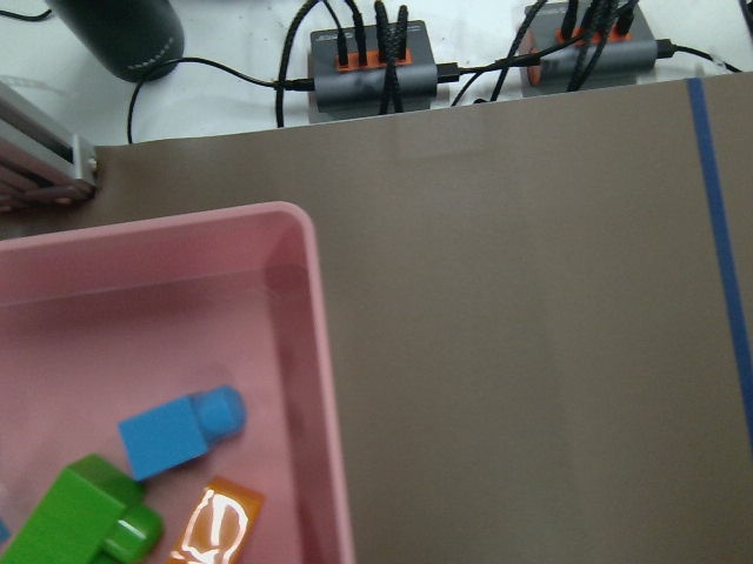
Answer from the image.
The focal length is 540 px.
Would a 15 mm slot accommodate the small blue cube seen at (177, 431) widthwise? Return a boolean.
false
